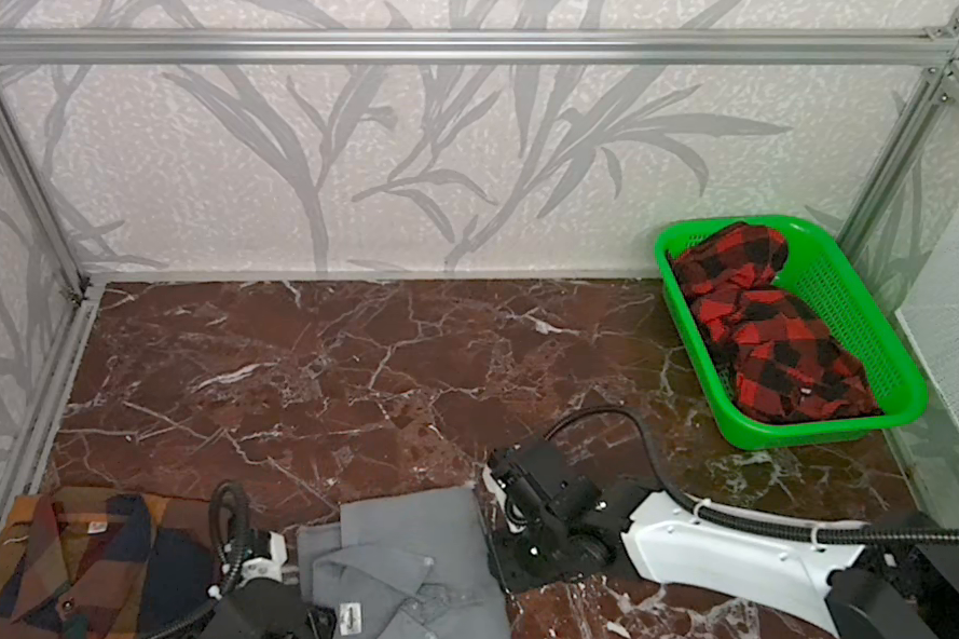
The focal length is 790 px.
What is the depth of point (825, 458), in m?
1.04
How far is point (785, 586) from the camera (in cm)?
52.9
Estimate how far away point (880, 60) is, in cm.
101.0
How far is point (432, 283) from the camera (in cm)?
125.4
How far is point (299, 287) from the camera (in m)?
1.25
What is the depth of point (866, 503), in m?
1.01
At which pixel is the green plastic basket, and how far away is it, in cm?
(816, 272), 118.2 cm
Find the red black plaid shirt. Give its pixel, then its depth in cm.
(780, 362), 106.2 cm
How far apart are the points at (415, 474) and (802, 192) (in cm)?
71.1
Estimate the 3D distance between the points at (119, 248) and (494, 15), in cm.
67.9
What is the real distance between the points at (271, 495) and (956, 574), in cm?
74.0
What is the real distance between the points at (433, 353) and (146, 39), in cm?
55.7
